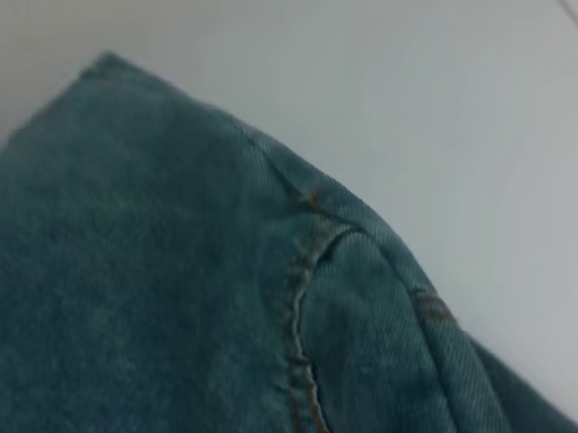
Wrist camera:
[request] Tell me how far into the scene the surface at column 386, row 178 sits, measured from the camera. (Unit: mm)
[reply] Maybe 326 mm.
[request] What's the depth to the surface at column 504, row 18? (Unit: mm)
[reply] About 381 mm from the camera.
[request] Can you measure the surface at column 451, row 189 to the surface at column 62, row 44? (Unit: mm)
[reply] Straight line: 157 mm.
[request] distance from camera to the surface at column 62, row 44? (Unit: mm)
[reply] Estimated at 321 mm.
